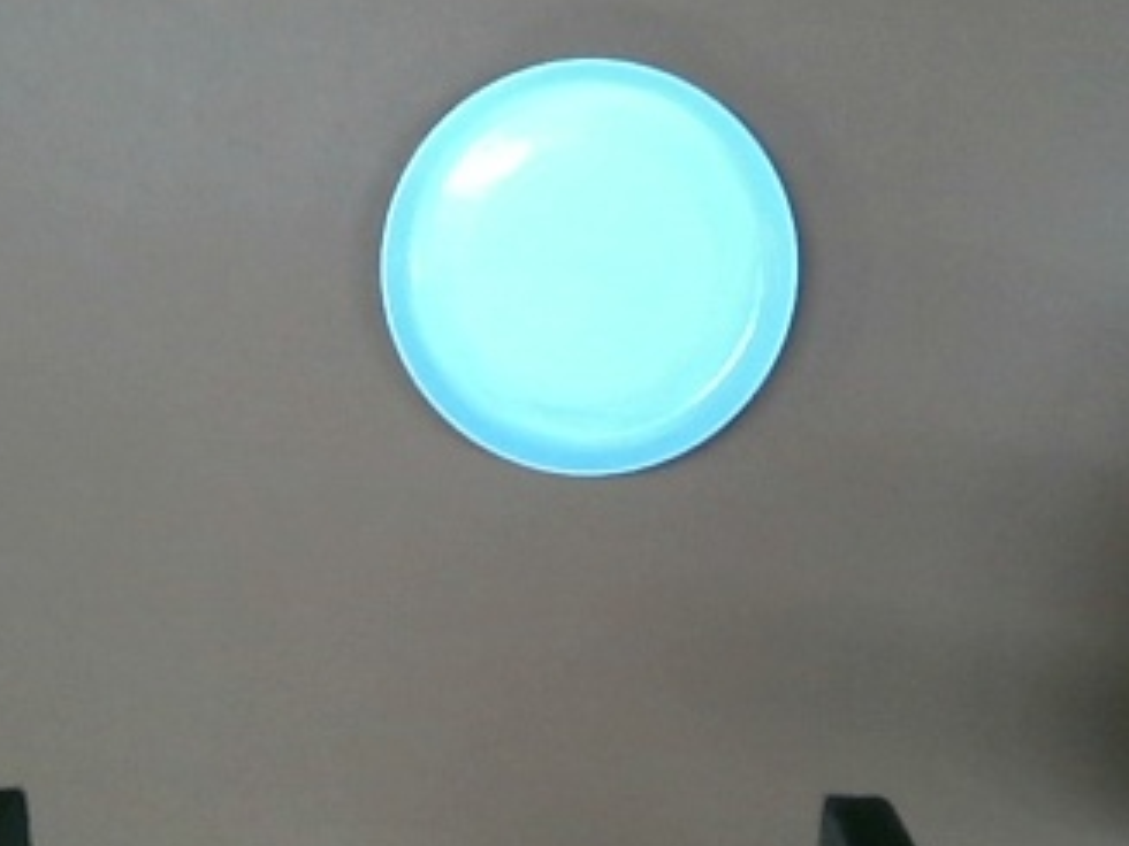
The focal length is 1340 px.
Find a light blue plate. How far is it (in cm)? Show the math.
Location: (592, 229)
Endpoints: (381, 267), (795, 267)
Span in pixels = 795 - 381 = 414 px
Real span ~ 18.5 cm
Distance = focal length * real span / span in pixels = 1340 * 18.5 / 414 = 59.9 cm
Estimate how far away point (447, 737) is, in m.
0.642
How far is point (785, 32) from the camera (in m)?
0.601
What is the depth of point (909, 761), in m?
0.623
